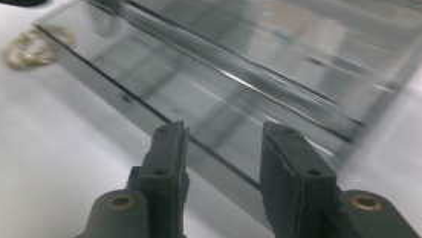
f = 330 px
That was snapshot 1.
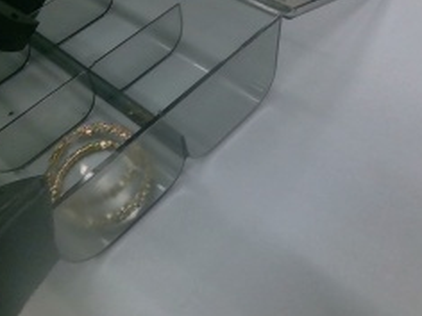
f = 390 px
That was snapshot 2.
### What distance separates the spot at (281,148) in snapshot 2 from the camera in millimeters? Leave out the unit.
171

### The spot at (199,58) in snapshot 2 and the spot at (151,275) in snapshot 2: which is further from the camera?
spot at (199,58) in snapshot 2

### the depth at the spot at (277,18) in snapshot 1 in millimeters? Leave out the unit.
235

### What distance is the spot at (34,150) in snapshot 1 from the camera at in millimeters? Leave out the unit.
190

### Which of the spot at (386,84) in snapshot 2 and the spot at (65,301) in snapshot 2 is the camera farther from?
spot at (386,84) in snapshot 2

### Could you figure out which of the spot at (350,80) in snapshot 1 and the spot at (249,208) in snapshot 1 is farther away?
spot at (350,80) in snapshot 1

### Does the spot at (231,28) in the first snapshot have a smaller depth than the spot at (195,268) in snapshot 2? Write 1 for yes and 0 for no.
0

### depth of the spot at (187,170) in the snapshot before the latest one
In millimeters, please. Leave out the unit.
173

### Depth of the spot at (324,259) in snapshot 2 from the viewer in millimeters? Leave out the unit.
142

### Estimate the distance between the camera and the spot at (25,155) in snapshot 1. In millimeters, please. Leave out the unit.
189

